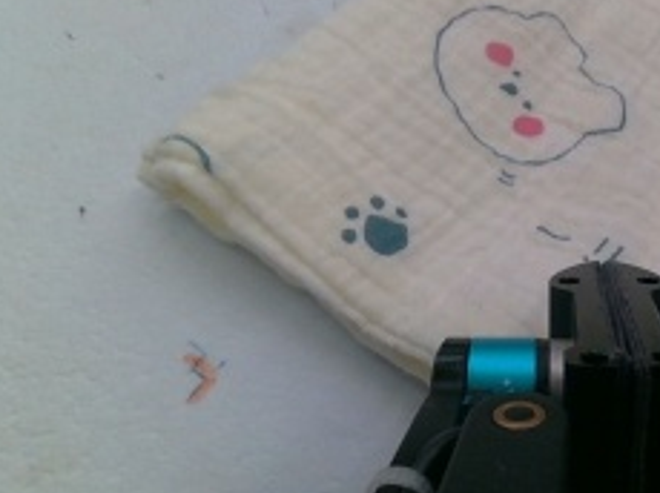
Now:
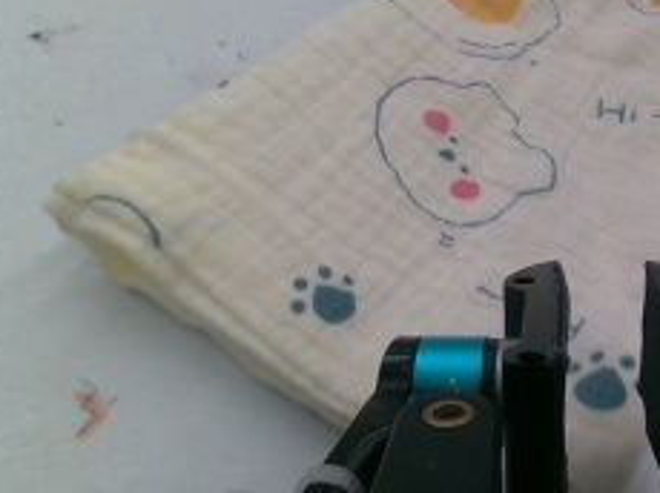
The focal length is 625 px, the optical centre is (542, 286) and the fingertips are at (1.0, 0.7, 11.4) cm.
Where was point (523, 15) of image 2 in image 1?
out of view
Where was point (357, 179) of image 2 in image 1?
[414, 111]
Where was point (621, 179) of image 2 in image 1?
out of view
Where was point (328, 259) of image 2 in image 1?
[381, 190]
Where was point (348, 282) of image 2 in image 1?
[401, 214]
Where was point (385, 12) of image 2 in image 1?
out of view
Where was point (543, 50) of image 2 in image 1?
out of view
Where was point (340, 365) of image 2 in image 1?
[391, 297]
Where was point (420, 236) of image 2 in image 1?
[479, 172]
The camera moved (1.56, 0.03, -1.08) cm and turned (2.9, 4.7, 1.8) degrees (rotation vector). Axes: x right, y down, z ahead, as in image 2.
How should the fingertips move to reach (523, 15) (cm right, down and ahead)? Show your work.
In image 1: out of view, so can't triangulate
Depth ≈ 22.1 cm
Right of the camera = (x - centre x) · depth / focal length = (523 - 542) · 22.1 / 625 = -0.7 cm
Down from the camera = (y - centre y) · depth / focal length = (15 - 286) · 22.1 / 625 = -9.6 cm
Offset = (right, down, depth) - fingertips = (-0.7, -9.6, 22.1) - (1.0, 0.7, 11.4) = (-1.7, -10.3, 10.7) cm
Would the fingertips close on that exact spot? no
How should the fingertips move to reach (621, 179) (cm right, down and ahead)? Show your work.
In image 1: out of view, so can't triangulate
Depth ≈ 18.5 cm
Right of the camera = (x - centre x) · depth / focal length = (621 - 542) · 18.5 / 625 = 2.3 cm
Down from the camera = (y - centre y) · depth / focal length = (179 - 286) · 18.5 / 625 = -3.2 cm
Offset = (right, down, depth) - fingertips = (2.3, -3.2, 18.5) - (1.0, 0.7, 11.4) = (1.3, -3.9, 7.1) cm
Would the fingertips close on that exact spot? no
